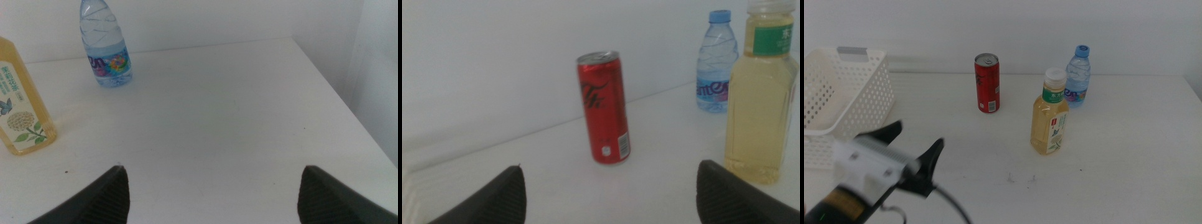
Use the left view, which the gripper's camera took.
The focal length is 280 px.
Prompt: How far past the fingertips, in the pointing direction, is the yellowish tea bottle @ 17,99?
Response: ~216 mm

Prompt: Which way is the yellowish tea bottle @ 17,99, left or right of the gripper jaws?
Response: Left

